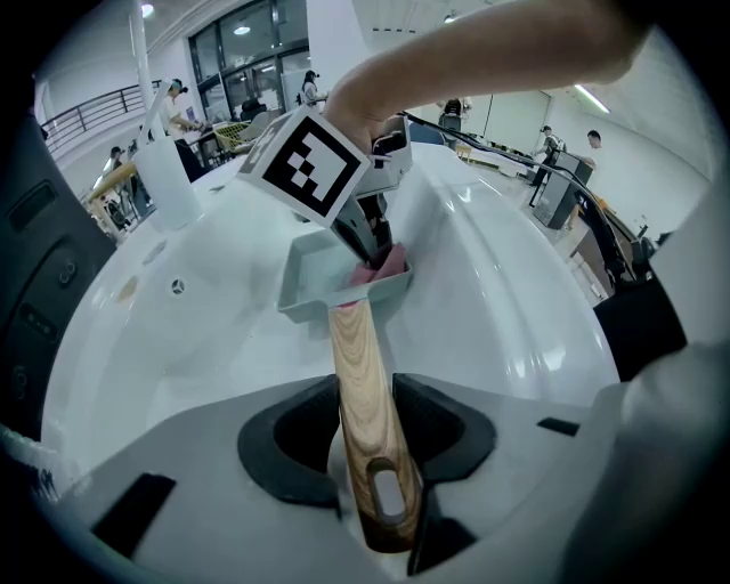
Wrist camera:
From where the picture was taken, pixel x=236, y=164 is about 27.7 centimeters away.
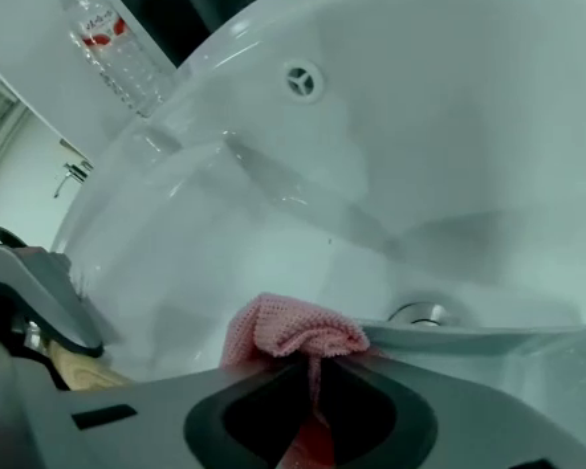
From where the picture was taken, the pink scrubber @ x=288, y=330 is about 9.6 centimeters away.
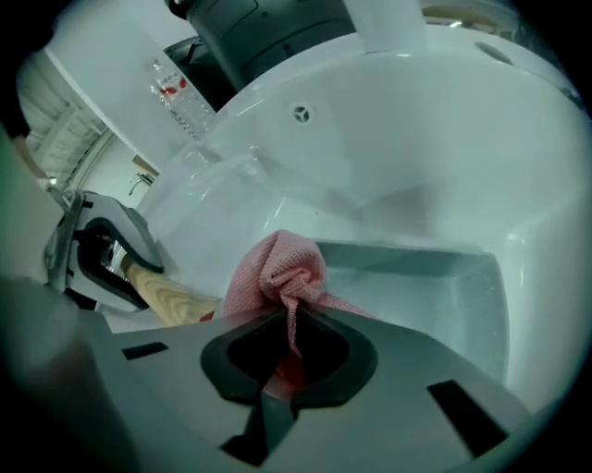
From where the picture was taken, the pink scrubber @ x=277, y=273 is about 10.2 centimeters away.
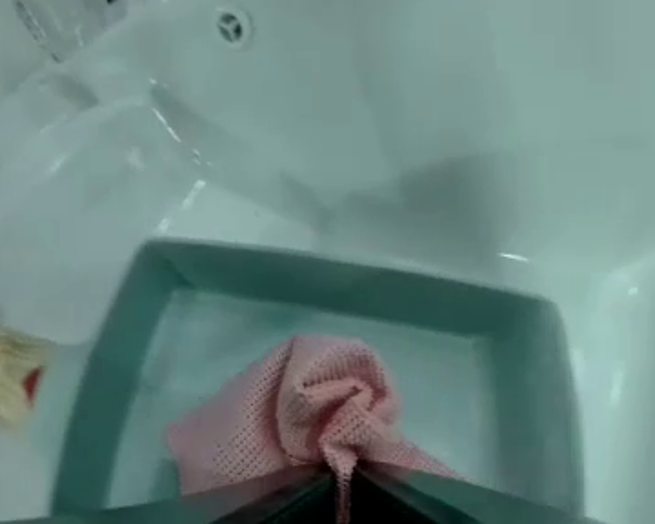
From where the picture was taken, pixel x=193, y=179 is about 22.6 centimeters away.
